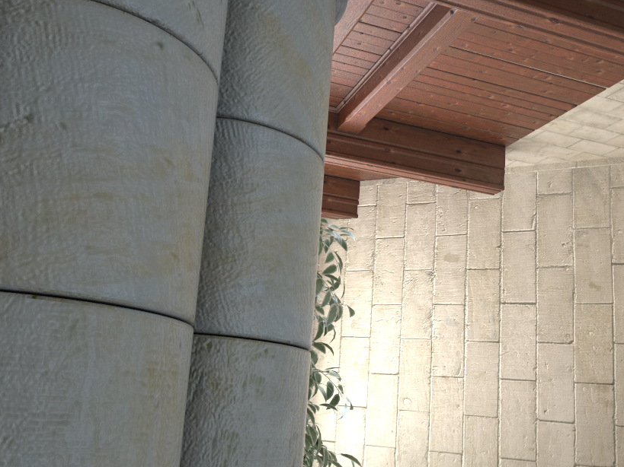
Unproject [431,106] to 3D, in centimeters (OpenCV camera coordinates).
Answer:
(92, -97, 527)

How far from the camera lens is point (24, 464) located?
0.45 m

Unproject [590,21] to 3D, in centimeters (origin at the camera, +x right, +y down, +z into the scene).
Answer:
(137, -104, 338)

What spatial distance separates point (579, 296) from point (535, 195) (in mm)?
1014

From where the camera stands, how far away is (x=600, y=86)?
477 centimetres

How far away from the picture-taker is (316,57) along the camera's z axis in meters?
0.82

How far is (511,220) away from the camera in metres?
6.22

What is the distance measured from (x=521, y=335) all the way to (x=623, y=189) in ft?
5.06

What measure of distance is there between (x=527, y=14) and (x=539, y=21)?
0.09m

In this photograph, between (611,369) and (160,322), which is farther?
(611,369)

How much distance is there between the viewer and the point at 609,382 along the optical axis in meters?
5.48

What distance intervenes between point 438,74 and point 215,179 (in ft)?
14.2

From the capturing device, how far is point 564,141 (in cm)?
571

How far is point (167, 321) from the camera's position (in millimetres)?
543

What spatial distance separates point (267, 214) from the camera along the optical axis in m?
0.72

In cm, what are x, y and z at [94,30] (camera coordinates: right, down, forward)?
(-17, -15, 53)

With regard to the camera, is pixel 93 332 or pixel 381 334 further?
pixel 381 334

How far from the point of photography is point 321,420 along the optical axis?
6.52 metres

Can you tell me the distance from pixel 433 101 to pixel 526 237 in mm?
1735

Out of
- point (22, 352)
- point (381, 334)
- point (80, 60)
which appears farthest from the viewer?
point (381, 334)

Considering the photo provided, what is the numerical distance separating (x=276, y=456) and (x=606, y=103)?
5.00 meters

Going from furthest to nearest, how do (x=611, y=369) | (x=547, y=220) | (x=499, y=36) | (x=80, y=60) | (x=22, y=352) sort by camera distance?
(x=547, y=220) → (x=611, y=369) → (x=499, y=36) → (x=80, y=60) → (x=22, y=352)
